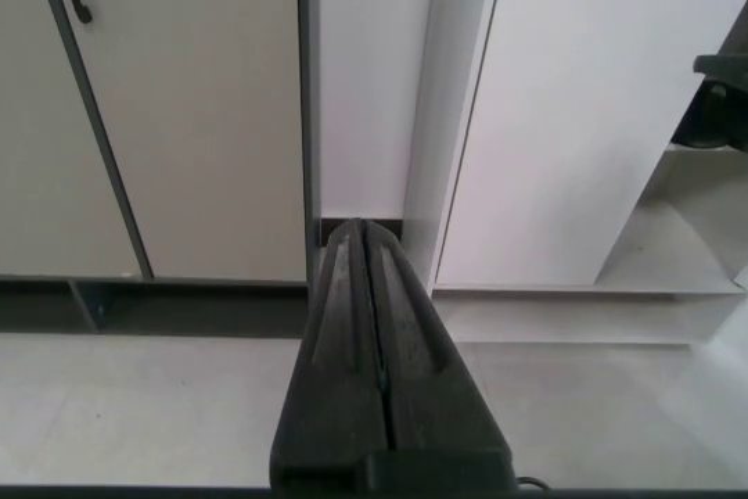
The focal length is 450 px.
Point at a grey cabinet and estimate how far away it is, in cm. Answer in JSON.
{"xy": [161, 139], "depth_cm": 46.1}
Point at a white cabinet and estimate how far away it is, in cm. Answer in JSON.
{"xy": [563, 139], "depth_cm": 45.3}
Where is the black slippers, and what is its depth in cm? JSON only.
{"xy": [729, 125], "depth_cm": 48.7}
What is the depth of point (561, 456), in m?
0.54
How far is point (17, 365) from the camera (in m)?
0.63
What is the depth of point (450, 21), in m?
0.47
